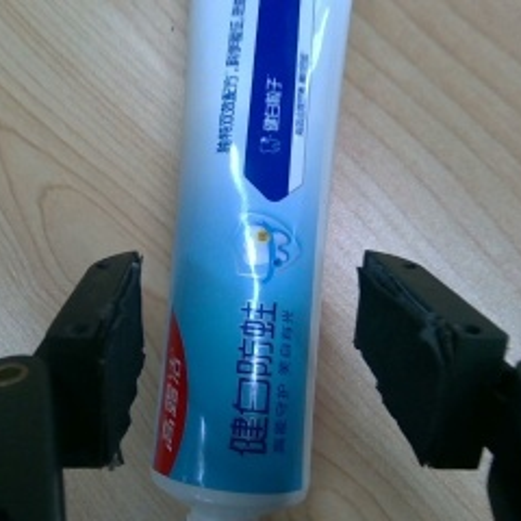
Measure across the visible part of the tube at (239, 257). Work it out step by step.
True span ~ 3.6 cm
Edges: (173, 252), (321, 264)
Span in pixels = sqrt((321 - 173)**2 + (264 - 252)**2) = 148 px
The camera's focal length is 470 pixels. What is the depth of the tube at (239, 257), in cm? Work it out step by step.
Depth = focal length * true span / span in pixels = 470 * 3.6 / 148 = 11.4 cm
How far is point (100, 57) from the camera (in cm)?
15.7
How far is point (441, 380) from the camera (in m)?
0.07
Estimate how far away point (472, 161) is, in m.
0.14
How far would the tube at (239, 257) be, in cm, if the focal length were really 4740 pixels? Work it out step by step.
Depth = focal length * true span / span in pixels = 4740 * 3.6 / 148 = 115.3 cm
